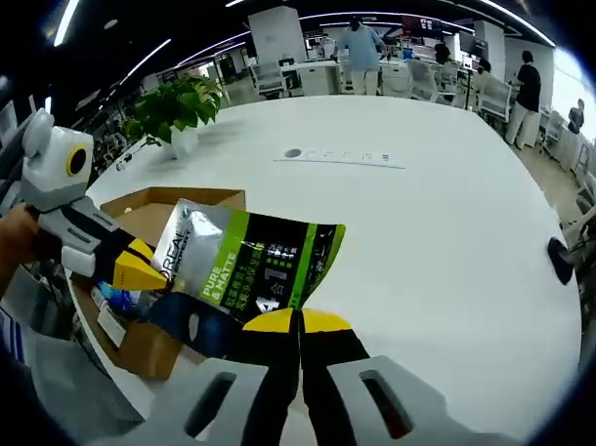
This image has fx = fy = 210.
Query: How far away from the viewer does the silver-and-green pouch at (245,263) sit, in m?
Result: about 0.146 m
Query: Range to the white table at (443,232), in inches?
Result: about 9.8 in
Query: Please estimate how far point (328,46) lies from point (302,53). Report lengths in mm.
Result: about 722 mm
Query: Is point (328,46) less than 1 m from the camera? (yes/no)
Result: no
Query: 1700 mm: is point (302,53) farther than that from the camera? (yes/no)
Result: yes
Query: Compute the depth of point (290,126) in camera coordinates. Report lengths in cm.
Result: about 59.7 cm
